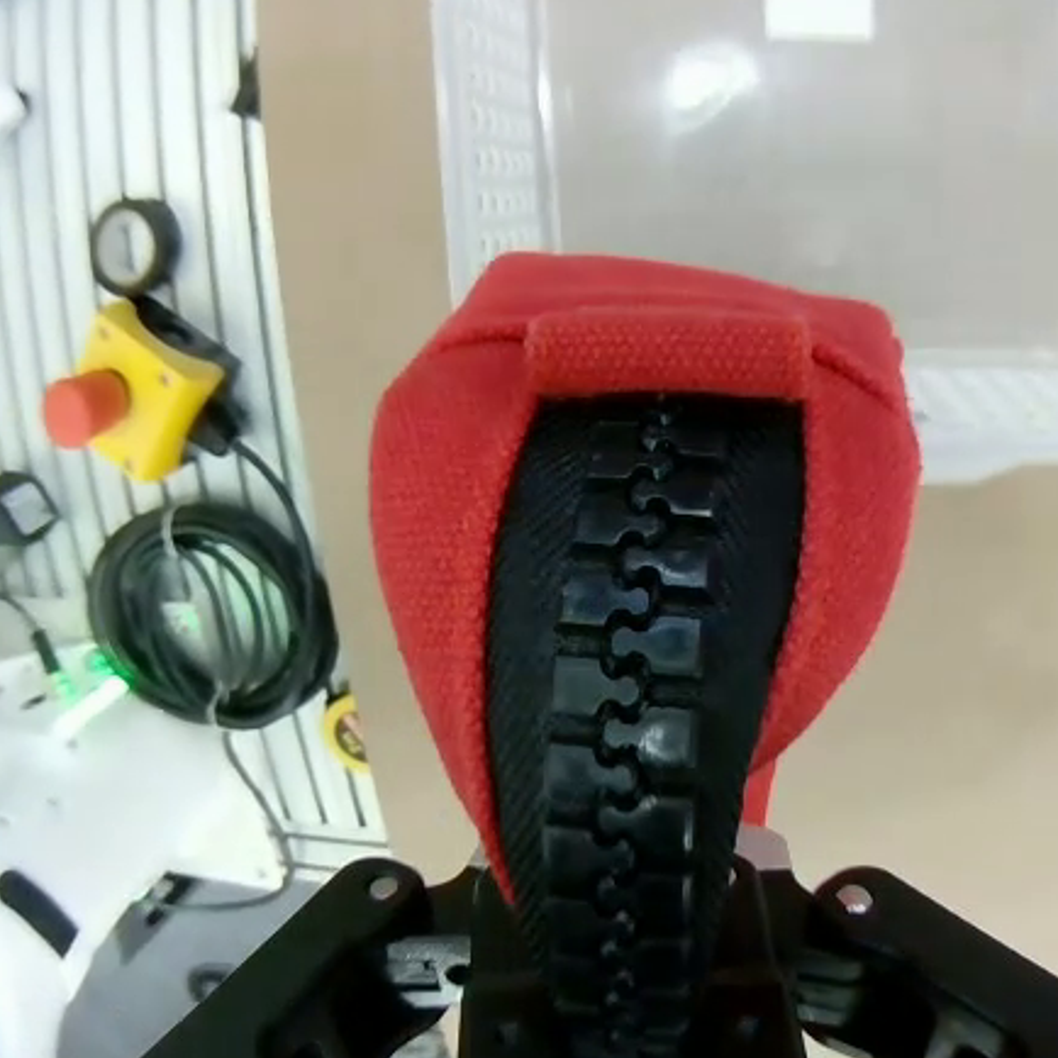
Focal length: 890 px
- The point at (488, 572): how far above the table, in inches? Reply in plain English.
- It's 9.3 inches up.
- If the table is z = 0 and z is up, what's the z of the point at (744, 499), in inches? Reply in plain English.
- It's 9.1 inches up.
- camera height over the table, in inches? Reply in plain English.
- It's 12.0 inches up.
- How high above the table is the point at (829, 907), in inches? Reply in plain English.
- Its height is 8.9 inches.
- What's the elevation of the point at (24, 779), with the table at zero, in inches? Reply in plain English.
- Its height is 0.0 inches.
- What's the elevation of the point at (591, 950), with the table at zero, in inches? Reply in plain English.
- Its height is 9.8 inches.
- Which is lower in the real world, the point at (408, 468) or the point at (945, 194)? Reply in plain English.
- It's the point at (945, 194).
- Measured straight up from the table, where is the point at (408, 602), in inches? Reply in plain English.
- Its height is 9.2 inches.
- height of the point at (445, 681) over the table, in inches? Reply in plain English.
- Its height is 9.4 inches.
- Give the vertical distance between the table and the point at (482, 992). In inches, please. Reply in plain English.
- Its height is 9.7 inches.
